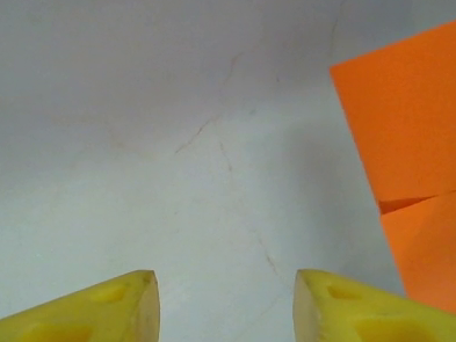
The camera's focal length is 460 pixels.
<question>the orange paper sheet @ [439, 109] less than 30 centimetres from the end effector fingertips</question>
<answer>yes</answer>
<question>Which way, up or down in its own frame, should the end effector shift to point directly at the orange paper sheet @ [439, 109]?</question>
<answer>down</answer>
